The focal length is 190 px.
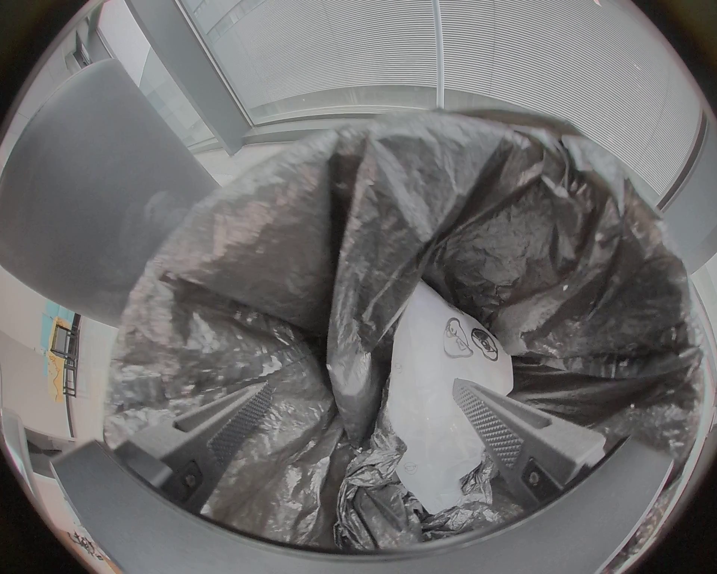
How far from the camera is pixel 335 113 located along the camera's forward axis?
46.9 cm

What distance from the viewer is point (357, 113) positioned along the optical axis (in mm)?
440

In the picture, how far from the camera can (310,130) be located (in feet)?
1.61

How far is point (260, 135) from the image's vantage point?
1.978 feet

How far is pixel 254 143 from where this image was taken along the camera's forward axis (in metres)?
0.65

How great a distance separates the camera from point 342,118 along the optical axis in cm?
46.2
